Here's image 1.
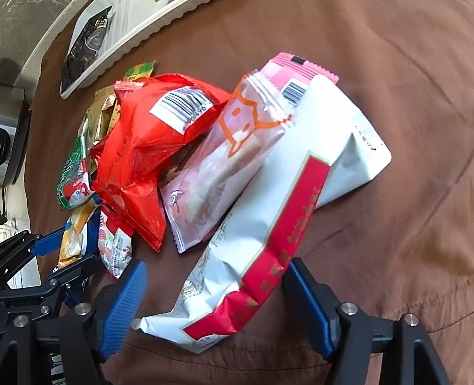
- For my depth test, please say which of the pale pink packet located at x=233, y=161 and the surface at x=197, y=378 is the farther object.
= surface at x=197, y=378
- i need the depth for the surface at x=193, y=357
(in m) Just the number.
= 0.141
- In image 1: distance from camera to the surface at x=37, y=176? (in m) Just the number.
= 0.264
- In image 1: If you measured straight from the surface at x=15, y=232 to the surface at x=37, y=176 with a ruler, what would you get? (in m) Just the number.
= 0.209
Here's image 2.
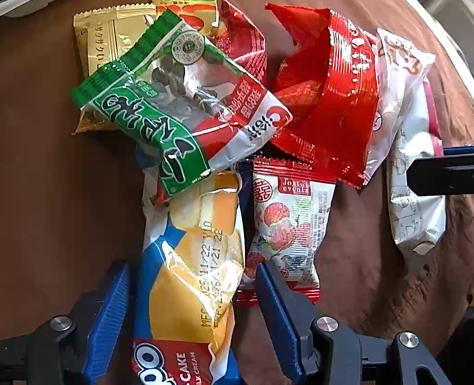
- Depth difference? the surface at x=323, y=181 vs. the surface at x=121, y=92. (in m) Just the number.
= 0.023
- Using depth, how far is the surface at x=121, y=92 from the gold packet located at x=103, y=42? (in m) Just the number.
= 0.039
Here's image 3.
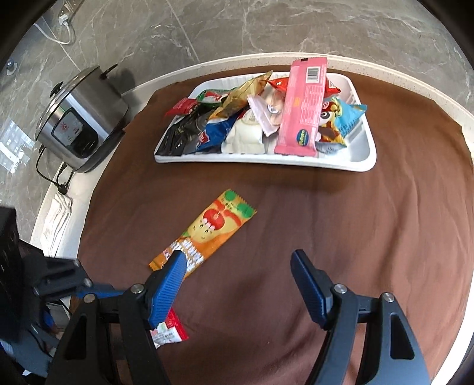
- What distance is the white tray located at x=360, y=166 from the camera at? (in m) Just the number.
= 0.136
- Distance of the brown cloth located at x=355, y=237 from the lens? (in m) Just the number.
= 0.140
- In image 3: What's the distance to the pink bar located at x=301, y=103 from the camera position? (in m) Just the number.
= 0.156
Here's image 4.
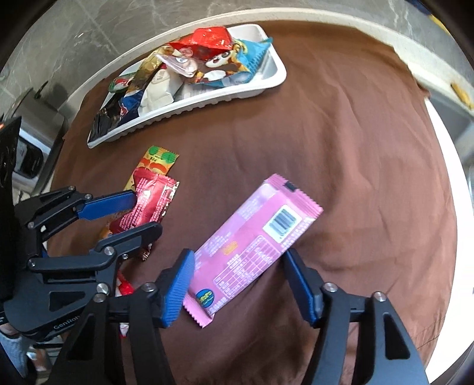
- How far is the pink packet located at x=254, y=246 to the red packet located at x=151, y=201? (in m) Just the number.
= 0.096
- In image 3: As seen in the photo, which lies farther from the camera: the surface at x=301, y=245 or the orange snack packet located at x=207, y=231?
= orange snack packet located at x=207, y=231
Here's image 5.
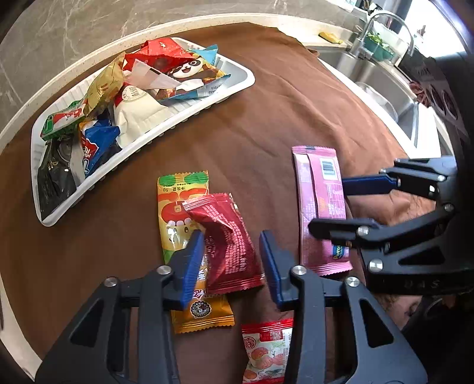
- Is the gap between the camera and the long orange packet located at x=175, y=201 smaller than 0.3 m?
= yes
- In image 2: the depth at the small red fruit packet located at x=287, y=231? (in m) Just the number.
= 0.112
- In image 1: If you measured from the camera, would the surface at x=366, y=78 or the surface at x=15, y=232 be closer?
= surface at x=366, y=78
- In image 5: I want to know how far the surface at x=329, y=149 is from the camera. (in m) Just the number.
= 0.171
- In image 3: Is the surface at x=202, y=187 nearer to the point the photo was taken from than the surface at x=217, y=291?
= no
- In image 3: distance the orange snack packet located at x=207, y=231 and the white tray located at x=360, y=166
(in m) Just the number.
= 0.162
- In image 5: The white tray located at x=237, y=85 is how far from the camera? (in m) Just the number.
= 0.164
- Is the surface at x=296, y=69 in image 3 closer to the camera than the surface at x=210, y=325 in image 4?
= no
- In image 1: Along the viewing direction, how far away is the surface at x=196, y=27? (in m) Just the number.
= 0.170
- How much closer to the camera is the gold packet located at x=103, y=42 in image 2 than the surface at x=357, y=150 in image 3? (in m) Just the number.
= 0.046
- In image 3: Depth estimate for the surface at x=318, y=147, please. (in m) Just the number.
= 0.164
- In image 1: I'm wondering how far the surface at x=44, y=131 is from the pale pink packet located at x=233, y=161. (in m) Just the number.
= 0.358
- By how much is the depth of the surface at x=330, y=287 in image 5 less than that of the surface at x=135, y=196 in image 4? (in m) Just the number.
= 0.080
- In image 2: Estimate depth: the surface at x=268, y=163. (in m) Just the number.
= 0.114
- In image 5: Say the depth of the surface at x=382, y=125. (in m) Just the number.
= 0.224
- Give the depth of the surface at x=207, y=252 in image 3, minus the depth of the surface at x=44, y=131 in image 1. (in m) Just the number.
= -0.099
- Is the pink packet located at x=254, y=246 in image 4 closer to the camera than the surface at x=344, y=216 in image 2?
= yes
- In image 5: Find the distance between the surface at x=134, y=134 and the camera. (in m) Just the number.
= 0.128
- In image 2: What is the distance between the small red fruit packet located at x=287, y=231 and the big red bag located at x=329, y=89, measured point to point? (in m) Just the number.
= 0.059
